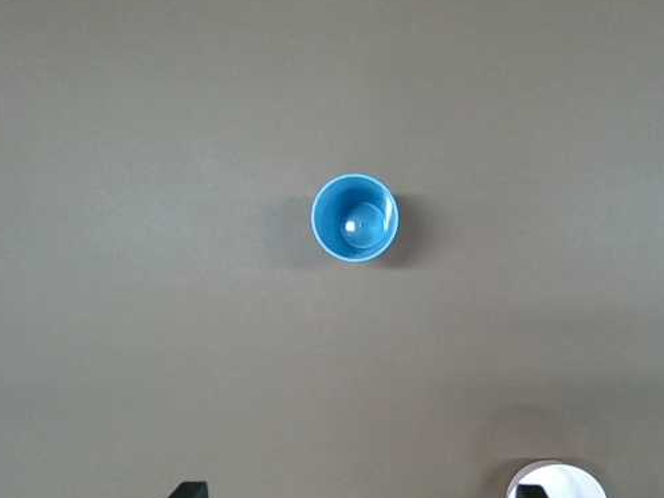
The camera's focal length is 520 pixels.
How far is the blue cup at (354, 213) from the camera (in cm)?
53.8
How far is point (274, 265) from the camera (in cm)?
59.9
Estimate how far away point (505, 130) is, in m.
0.58
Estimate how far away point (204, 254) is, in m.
0.60
